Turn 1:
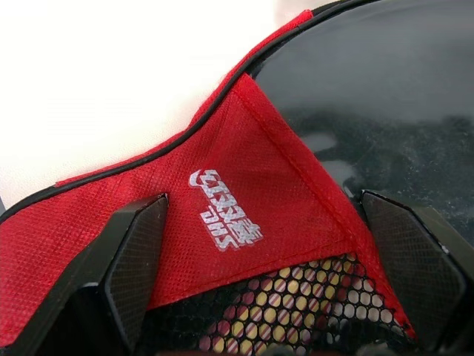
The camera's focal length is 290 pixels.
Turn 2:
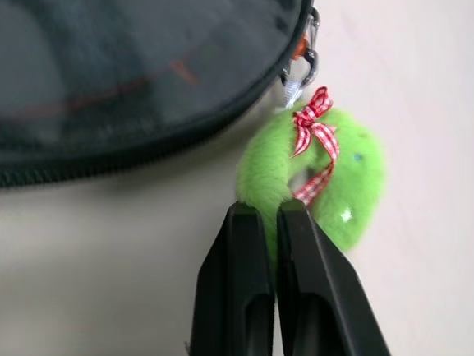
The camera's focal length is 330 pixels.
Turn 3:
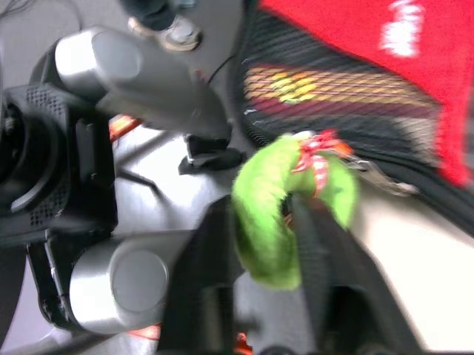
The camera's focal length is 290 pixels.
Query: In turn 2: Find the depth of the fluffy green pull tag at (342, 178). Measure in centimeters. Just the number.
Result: 11.9
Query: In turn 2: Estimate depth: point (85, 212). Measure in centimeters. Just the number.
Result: 9.8
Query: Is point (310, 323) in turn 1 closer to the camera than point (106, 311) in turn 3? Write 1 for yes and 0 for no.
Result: 1
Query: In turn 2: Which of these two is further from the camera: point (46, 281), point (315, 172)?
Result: point (315, 172)
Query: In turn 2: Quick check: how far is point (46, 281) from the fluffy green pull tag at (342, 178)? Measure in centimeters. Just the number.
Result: 10.2
